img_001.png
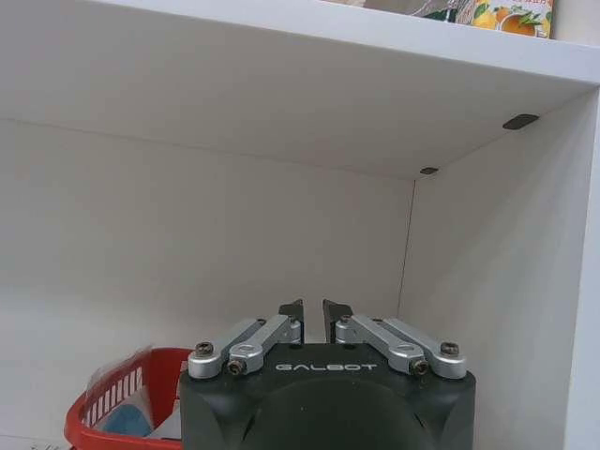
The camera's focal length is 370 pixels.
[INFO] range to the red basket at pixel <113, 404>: 0.283 m
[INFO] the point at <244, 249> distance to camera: 0.387 m
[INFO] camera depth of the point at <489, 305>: 0.229 m
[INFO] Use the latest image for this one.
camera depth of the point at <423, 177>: 0.378 m
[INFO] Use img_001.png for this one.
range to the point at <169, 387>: 0.353 m
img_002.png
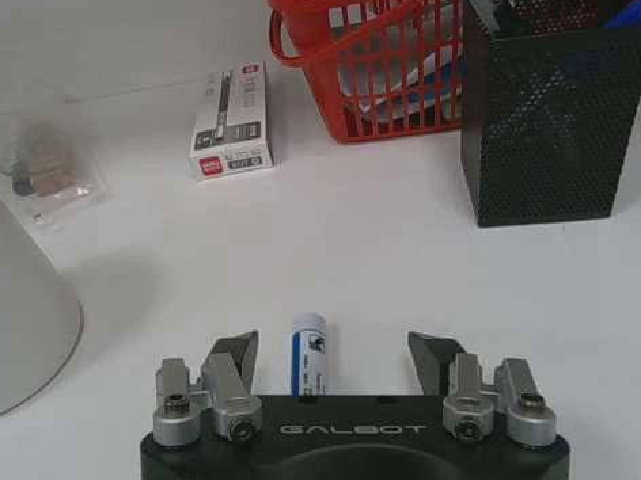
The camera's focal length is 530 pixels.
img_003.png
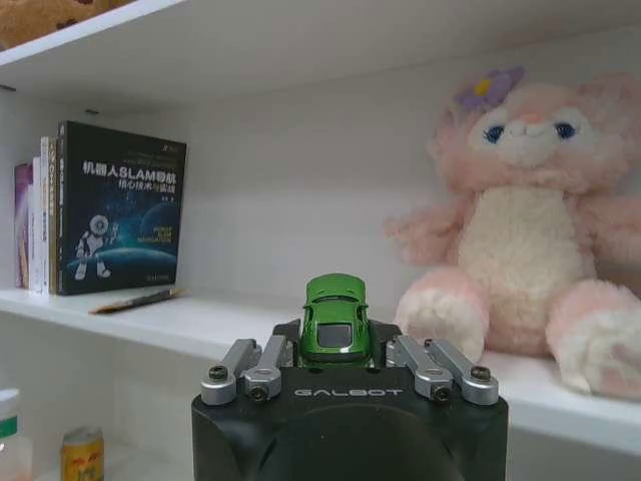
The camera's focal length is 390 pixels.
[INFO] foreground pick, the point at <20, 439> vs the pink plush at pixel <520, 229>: The pink plush at pixel <520, 229>
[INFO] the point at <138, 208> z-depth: 0.652 m
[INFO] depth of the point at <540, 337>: 0.316 m
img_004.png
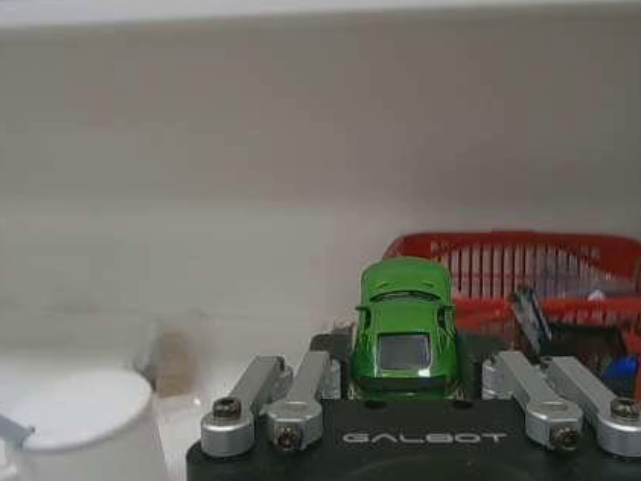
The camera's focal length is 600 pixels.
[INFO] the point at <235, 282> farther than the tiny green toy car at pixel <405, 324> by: 0.523 m
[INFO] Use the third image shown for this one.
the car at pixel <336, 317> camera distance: 0.184 m
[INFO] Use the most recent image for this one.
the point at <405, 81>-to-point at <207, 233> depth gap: 0.110 m
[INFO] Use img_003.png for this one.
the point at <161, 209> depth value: 0.681 m
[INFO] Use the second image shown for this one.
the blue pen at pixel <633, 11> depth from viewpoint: 0.226 m
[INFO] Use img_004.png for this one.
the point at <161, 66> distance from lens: 0.649 m
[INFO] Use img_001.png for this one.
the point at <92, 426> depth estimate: 0.247 m
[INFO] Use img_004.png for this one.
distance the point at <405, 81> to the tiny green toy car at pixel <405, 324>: 0.447 m
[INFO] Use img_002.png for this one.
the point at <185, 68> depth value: 0.514 m
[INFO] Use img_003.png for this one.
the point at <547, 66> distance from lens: 0.433 m
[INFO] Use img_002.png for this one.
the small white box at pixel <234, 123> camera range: 0.397 m
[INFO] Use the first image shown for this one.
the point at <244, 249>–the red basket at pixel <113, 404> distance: 0.178 m
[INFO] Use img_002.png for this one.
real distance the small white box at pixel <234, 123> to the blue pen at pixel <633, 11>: 0.262 m
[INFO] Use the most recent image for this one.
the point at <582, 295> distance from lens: 0.570 m
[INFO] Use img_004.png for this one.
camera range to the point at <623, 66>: 0.534 m
